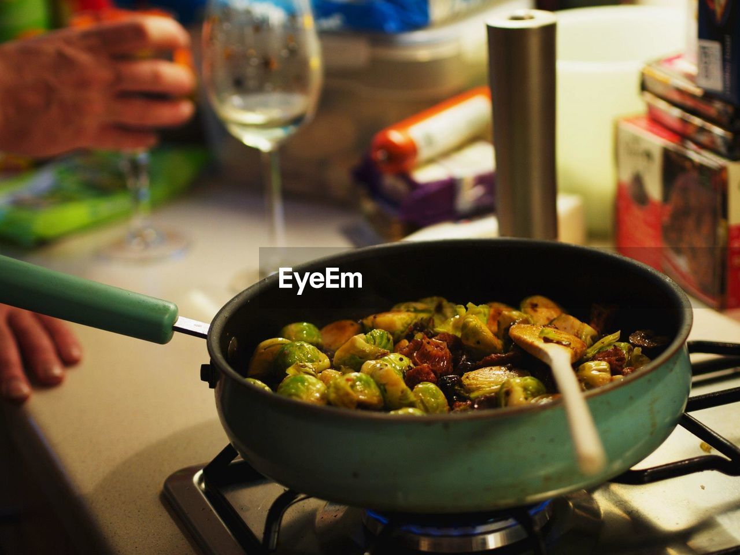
<question>distance from camera to the plastic container at pixel column 603, row 92? [millimeters] Number only.</question>
<answer>1107</answer>
<question>distance from camera to the food package at pixel column 428, row 190? [millimeters] Number only.</question>
<answer>1151</answer>
<question>distance from camera to the wooden spoon? [millimeters] Number only.</question>
<answer>692</answer>
<question>distance from camera to the metal tube? [millimeters] Number only.</question>
<answer>947</answer>
